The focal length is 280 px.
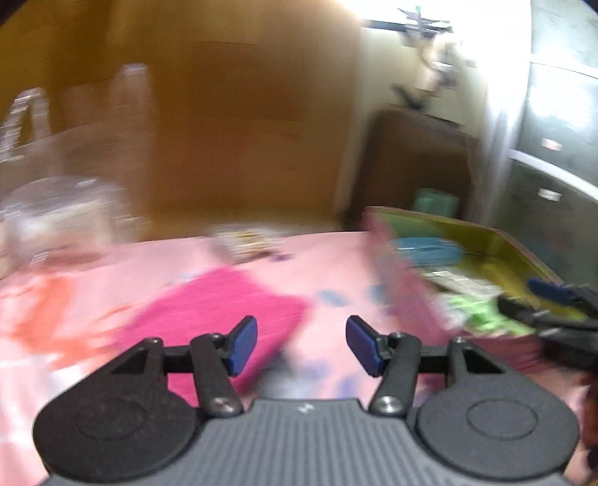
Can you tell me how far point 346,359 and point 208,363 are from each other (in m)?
0.176

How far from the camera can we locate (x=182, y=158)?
1.184 ft

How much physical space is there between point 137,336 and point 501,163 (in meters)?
0.744

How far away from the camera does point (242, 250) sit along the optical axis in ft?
1.193

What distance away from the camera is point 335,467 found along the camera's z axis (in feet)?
0.126

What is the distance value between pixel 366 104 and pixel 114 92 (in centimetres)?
39.2

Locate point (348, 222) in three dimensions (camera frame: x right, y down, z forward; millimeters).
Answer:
(82, -57, 519)

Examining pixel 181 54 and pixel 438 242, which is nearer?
pixel 181 54

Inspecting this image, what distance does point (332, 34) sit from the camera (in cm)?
32.4

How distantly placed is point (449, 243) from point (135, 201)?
0.510 meters

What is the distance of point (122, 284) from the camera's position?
10.43 inches

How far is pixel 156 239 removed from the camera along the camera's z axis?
0.396 m

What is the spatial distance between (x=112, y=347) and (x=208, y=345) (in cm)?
17.6

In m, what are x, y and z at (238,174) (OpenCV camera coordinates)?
(-0.104, -0.120, 0.406)

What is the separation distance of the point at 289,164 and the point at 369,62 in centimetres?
22.5

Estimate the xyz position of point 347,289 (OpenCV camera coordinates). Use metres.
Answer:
(0.049, 0.044, 0.326)

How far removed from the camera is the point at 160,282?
0.282m

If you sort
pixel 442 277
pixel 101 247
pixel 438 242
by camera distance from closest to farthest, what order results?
1. pixel 101 247
2. pixel 442 277
3. pixel 438 242

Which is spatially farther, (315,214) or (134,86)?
(315,214)

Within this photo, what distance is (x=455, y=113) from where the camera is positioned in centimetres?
48.1

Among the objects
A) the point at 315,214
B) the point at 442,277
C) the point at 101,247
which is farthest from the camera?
the point at 315,214

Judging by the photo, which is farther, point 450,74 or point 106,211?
point 450,74

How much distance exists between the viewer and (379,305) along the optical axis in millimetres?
304
